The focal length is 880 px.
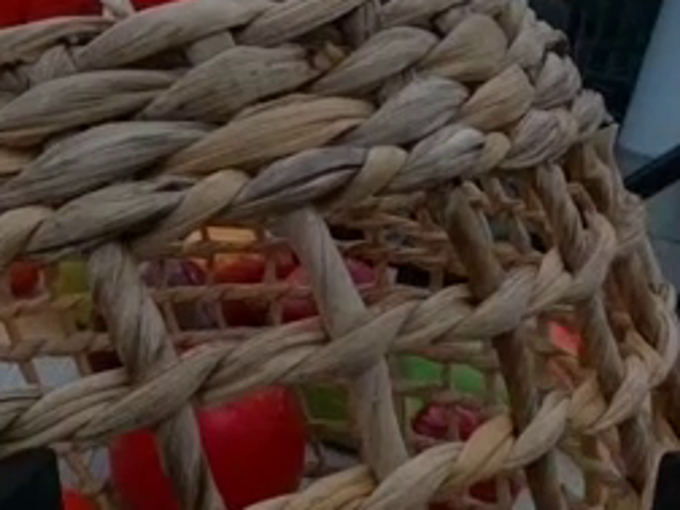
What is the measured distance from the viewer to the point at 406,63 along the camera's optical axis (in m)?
0.132

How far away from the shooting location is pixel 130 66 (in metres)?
0.122

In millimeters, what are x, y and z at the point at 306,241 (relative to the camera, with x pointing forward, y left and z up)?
(115, 5, 2)

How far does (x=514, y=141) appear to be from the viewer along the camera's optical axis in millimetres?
137

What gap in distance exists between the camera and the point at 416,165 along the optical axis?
4.88 inches

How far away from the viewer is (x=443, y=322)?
11.5 centimetres

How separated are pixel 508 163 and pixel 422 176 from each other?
1.8 centimetres

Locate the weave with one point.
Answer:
[98, 365]

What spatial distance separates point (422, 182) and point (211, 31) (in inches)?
1.41

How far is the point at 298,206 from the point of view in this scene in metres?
0.117

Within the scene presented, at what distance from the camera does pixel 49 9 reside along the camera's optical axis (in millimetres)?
2437

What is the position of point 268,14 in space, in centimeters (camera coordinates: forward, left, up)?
(12.6, 1.0, 3.3)

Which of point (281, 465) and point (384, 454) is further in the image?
point (281, 465)

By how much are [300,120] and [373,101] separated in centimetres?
1.5

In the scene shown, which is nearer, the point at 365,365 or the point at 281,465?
the point at 365,365

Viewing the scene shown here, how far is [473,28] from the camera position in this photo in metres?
0.141
